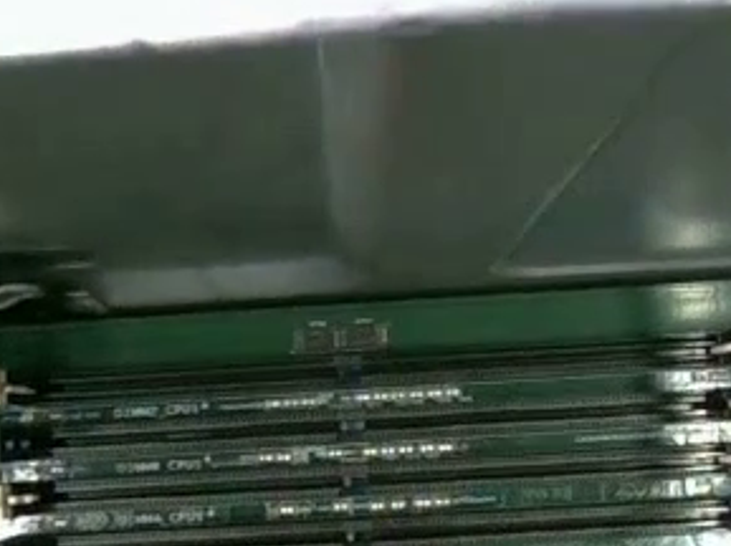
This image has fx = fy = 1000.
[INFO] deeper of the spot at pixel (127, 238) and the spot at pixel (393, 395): The spot at pixel (393, 395).
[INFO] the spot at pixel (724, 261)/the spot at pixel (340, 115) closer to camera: The spot at pixel (340, 115).
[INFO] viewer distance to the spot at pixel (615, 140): 109 millimeters.
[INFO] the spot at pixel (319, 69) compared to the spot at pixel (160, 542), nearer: The spot at pixel (319, 69).
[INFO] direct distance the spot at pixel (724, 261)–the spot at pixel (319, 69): 120 millimeters.
